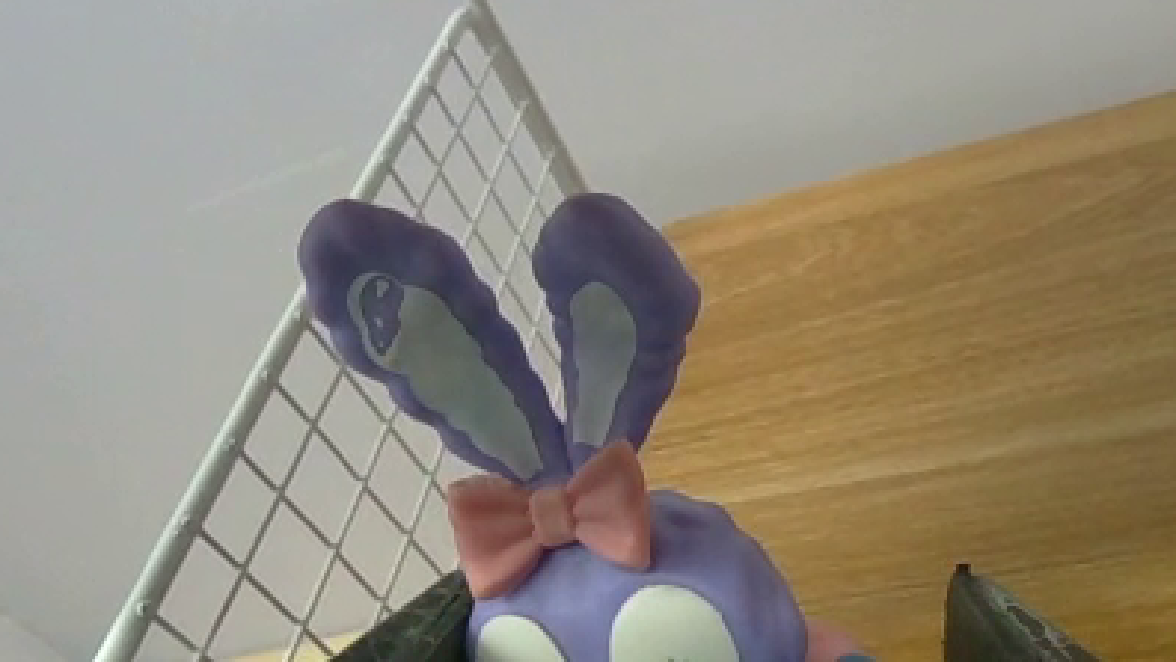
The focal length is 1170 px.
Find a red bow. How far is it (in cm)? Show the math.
Location: (509, 523)
Edges: (457, 548), (644, 501)
Size in the image = √((644 − 457)² + (548 − 501)²) = 193 px
Actual size ≈ 1.8 cm
Depth = focal length × actual size ÷ size in the image = 1170 × 1.8 ÷ 193 = 10.9 cm
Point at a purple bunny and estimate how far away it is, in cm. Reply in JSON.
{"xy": [639, 636], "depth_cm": 10.6}
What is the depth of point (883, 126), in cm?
39.2
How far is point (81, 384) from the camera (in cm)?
48.4
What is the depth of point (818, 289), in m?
0.236
